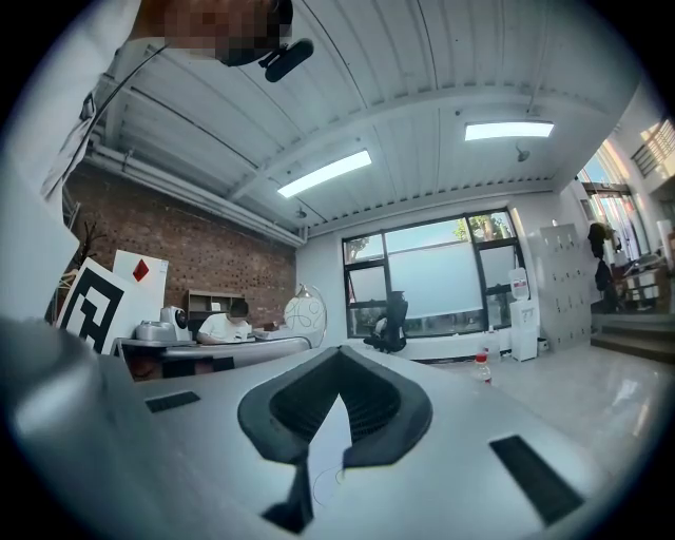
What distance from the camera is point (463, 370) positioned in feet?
5.387

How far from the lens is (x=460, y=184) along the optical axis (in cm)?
211.0

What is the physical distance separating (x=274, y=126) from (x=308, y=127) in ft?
1.170

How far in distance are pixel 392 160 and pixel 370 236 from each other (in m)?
1.658

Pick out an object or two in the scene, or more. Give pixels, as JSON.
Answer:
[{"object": "red-capped bottle", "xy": [483, 367]}]

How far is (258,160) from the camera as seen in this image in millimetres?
1676

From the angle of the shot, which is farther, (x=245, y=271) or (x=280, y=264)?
(x=280, y=264)

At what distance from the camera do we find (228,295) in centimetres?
208.2

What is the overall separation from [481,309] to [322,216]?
341.6 centimetres

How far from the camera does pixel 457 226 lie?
2.543m

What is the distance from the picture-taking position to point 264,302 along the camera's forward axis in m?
2.712

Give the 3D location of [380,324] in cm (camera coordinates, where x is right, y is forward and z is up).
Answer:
(57.4, 211.4, -75.2)

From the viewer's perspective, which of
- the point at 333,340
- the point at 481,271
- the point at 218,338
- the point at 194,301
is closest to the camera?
the point at 218,338

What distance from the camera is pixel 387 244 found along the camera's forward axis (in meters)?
3.125

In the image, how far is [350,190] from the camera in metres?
2.401

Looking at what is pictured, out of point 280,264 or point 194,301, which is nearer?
point 194,301

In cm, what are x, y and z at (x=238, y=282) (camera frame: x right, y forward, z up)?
(-160.4, 232.1, -19.3)

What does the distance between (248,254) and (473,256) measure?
3.954 metres
